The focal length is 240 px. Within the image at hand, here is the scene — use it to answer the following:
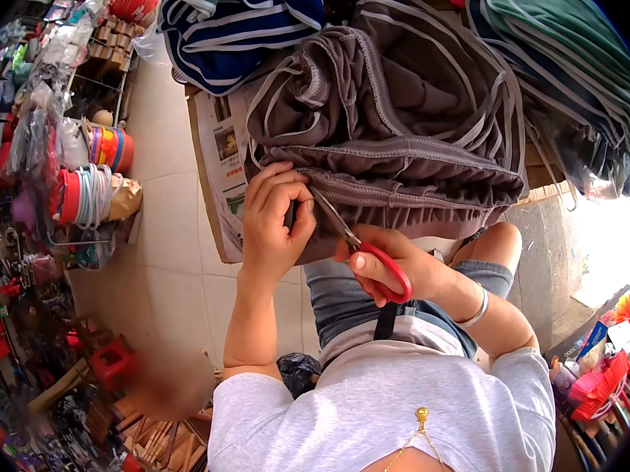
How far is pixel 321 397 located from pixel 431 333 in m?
0.261

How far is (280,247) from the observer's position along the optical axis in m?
0.239

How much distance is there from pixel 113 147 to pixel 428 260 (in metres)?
1.683

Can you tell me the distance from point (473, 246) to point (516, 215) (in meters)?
0.597

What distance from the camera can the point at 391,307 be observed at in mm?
437

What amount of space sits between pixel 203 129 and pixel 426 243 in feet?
3.001

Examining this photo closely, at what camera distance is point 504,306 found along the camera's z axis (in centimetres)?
22.2

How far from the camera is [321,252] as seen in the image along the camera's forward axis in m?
0.287

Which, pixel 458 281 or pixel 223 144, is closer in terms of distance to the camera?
pixel 458 281

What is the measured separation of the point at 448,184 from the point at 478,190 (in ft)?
0.118

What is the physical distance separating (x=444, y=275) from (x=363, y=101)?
0.636ft

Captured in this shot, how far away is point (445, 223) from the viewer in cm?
24.5

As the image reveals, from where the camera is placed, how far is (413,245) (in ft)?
0.742

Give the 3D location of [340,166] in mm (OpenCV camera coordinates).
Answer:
(26, -71, 240)

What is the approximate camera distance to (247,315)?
282mm

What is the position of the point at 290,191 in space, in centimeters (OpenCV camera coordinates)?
(-2.3, -4.3, 22.5)

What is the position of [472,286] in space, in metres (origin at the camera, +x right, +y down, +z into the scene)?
(0.174, 0.055, 0.221)

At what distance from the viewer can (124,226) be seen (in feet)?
4.123

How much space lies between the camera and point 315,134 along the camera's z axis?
23.2 centimetres
